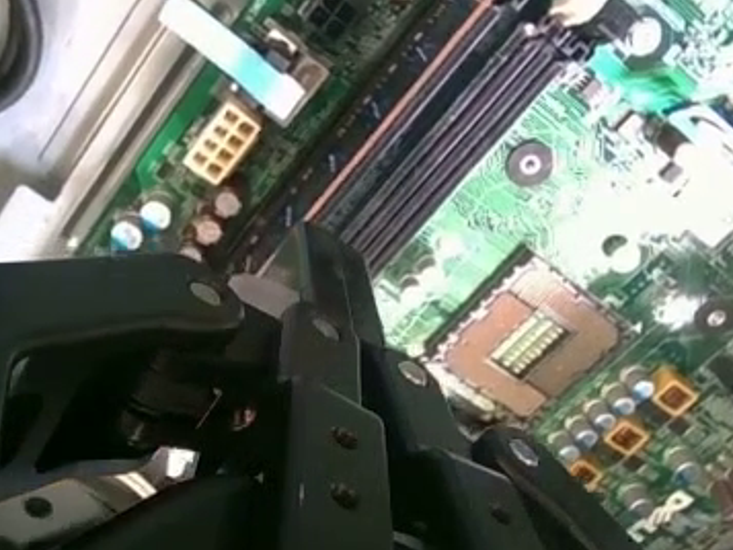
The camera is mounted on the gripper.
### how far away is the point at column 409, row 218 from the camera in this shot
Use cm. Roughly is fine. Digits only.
21

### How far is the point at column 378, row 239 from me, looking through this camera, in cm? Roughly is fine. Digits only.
21

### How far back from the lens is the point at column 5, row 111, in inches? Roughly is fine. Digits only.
8

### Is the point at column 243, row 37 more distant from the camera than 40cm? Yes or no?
No

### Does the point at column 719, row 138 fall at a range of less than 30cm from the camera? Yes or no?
Yes

